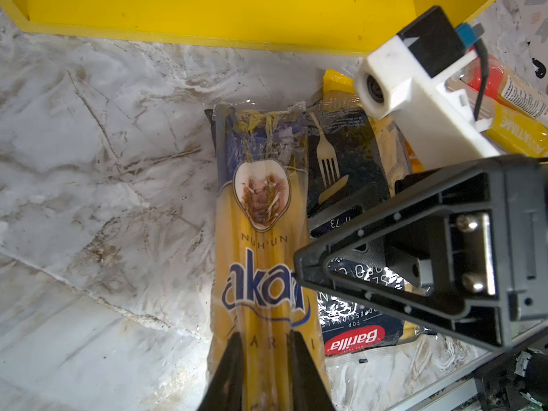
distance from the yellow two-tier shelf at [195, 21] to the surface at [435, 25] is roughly 25 cm
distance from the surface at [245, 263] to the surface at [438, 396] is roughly 38 cm
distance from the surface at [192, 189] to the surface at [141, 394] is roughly 19 cm
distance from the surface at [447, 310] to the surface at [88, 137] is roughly 30 cm
